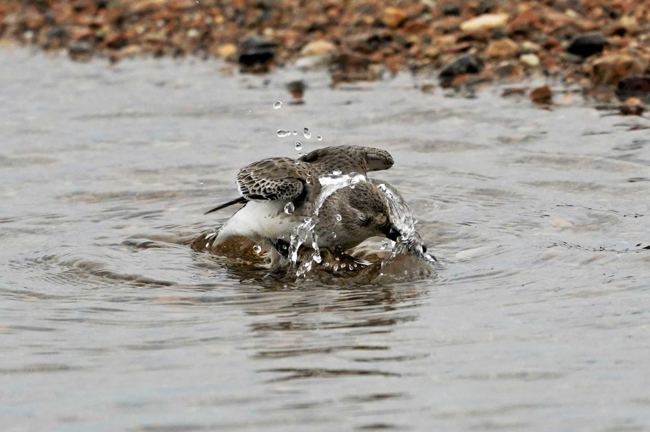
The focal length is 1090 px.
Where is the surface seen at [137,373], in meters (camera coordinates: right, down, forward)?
(-0.88, 0.74, 5.11)

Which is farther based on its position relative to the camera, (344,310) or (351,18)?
(351,18)

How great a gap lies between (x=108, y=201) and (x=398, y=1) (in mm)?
8223

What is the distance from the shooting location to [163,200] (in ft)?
31.6

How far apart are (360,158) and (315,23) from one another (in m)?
7.87

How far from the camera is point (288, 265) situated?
305 inches

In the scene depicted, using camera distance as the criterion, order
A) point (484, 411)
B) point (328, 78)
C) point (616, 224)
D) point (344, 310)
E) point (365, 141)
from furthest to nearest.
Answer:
point (328, 78) → point (365, 141) → point (616, 224) → point (344, 310) → point (484, 411)

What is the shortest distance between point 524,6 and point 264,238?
8.39 metres

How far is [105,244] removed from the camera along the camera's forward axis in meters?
8.21

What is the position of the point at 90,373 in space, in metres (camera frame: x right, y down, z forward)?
(-1.10, 0.74, 5.15)

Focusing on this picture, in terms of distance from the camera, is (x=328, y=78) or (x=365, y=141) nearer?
(x=365, y=141)

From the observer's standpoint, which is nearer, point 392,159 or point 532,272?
point 532,272

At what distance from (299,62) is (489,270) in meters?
8.22

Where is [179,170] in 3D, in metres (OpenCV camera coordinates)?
(-1.40, -0.44, 10.51)

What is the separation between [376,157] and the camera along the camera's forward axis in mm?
8585

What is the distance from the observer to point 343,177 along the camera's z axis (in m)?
8.04

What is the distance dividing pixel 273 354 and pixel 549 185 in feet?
15.0

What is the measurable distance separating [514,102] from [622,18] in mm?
2970

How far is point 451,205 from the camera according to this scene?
900 cm

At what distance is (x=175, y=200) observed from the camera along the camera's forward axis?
379 inches

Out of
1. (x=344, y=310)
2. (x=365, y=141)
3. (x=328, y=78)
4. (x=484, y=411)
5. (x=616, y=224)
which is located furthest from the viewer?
(x=328, y=78)

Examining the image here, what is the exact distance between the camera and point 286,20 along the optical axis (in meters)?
16.8

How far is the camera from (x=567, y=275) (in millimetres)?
6772
